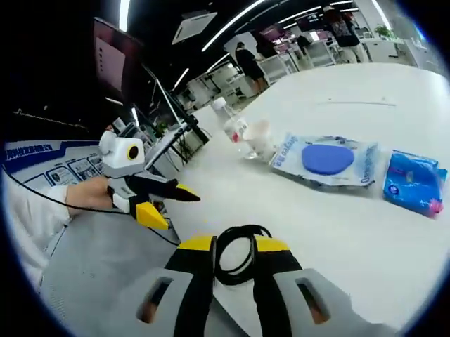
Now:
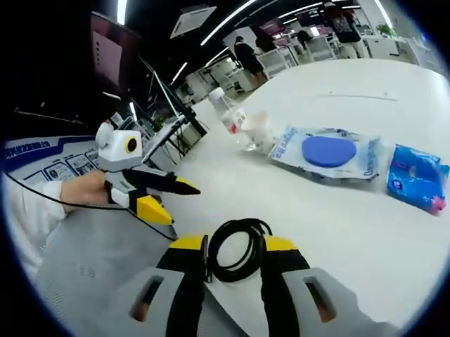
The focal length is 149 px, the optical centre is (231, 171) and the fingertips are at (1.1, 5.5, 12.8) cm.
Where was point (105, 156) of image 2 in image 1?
[108, 162]
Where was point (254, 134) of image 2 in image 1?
[255, 143]
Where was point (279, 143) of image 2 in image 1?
[279, 151]
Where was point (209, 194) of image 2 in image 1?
[210, 201]
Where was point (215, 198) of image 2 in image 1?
[217, 205]
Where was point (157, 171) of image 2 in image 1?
[159, 178]
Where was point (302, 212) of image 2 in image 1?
[301, 218]
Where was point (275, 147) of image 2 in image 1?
[275, 155]
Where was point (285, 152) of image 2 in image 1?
[285, 160]
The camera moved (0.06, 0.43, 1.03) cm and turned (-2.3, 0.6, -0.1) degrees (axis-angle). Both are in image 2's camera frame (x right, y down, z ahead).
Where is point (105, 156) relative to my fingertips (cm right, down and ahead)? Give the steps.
Same point in image 1: (108, 162)
Lens distortion: too large to triangulate
Estimated depth: about 16.3 cm
Right of the camera: about -19.2 cm
Down from the camera: about -2.3 cm
From the fingertips = (right, down, depth) - fingertips = (-19.2, -2.3, 16.3) - (1.1, 5.5, 12.8) = (-20.3, -7.8, 3.5) cm
Between the fingers? no
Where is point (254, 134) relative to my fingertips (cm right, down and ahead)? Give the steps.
Same point in image 1: (255, 143)
Lens distortion: small
Without the rotation = (255, 143) rotated by (2.3, -0.6, 0.1) degrees = (254, 137)
Disparity in y = 137 - 134 = 3 px, too small to triangulate
Estimated depth: about 29.3 cm
Right of the camera: about 4.5 cm
Down from the camera: about -7.5 cm
From the fingertips = (right, down, depth) - fingertips = (4.5, -7.5, 29.3) - (1.1, 5.5, 12.8) = (3.4, -13.0, 16.5) cm
Between the fingers? no
